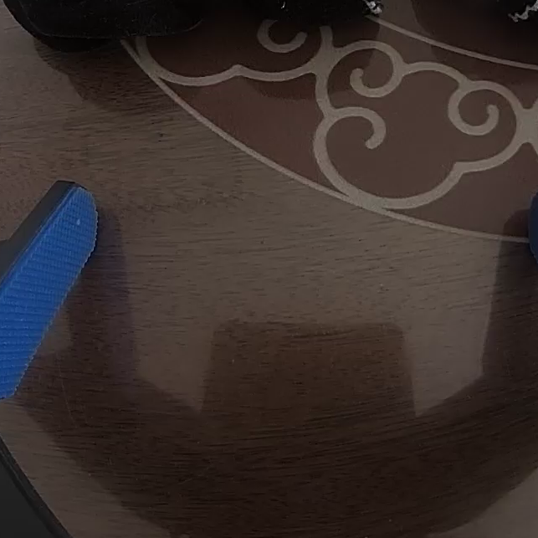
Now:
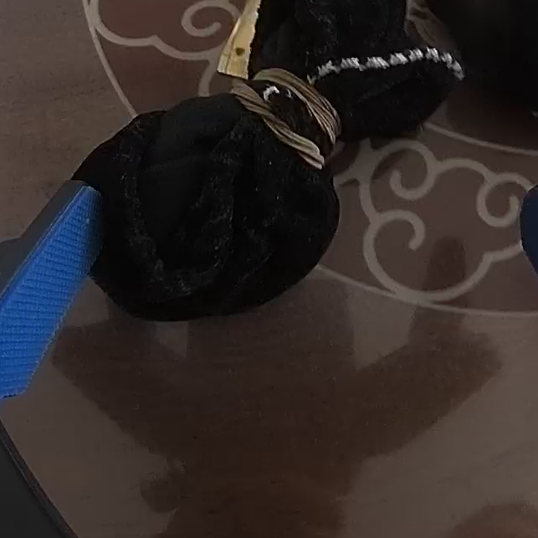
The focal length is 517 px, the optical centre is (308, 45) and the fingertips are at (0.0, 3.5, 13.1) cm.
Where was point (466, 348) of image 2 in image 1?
[429, 269]
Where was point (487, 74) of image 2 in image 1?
out of view
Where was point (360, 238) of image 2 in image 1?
[310, 132]
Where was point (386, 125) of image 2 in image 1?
[333, 2]
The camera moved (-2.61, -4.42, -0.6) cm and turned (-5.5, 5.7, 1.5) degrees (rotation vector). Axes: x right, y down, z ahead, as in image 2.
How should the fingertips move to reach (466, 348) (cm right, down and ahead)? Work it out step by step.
In image 1: (429, 269)
Lens distortion: too large to triangulate
Depth by eye ~ 12.1 cm
Right of the camera ~ 4.4 cm
Down from the camera ~ 8.4 cm
From the fingertips = (right, down, depth) - fingertips = (4.4, 8.4, 12.1) - (0.0, 3.5, 13.1) = (4.4, 4.9, -1.0) cm
Would the fingertips close on that exact spot? no
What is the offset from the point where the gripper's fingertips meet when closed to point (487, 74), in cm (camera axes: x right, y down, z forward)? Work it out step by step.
In image 1: out of view, so can't triangulate
Depth by eye ~ 15.5 cm
Right of the camera ~ 5.6 cm
Down from the camera ~ 0.9 cm
From the fingertips = (right, down, depth) - fingertips = (5.6, 0.9, 15.5) - (0.0, 3.5, 13.1) = (5.6, -2.6, 2.4) cm
Would the fingertips close on that exact spot? no
